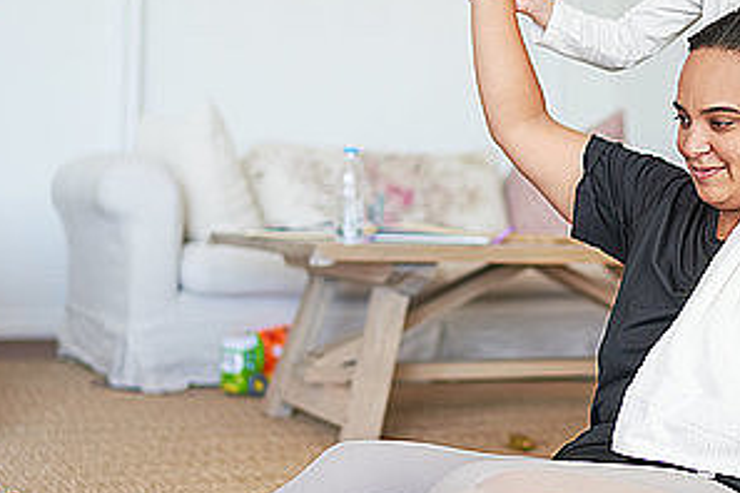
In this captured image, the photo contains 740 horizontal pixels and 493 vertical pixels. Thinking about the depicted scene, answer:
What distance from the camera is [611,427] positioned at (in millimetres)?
1549

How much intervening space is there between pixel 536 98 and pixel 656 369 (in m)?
0.40

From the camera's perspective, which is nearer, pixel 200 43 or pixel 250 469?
pixel 250 469

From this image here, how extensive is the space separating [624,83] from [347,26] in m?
1.22

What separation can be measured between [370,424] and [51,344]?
89.3 inches

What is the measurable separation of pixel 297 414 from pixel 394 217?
105cm

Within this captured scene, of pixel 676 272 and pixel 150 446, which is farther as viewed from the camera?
pixel 150 446

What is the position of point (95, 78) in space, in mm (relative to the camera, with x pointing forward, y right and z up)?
(5096, -1000, 616)

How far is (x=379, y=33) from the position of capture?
220 inches

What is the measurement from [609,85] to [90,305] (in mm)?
2660

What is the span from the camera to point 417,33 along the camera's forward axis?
565 cm

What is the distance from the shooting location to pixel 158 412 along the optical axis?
3546mm

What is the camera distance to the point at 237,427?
3353 millimetres

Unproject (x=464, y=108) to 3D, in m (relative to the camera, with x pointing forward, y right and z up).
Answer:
(5.77, 0.40, 0.58)

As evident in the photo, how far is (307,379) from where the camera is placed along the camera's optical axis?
11.0ft

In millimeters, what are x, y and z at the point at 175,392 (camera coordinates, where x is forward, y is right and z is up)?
(3913, -544, -409)

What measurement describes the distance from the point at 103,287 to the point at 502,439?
55.1 inches

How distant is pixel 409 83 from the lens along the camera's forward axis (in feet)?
18.6

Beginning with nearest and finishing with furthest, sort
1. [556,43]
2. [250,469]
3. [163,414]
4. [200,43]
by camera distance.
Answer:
[556,43] < [250,469] < [163,414] < [200,43]

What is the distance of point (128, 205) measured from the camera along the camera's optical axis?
3865 mm

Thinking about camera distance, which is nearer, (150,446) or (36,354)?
(150,446)

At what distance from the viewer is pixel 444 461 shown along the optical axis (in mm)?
1498

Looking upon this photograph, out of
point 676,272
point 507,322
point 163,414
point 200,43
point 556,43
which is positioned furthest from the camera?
point 200,43
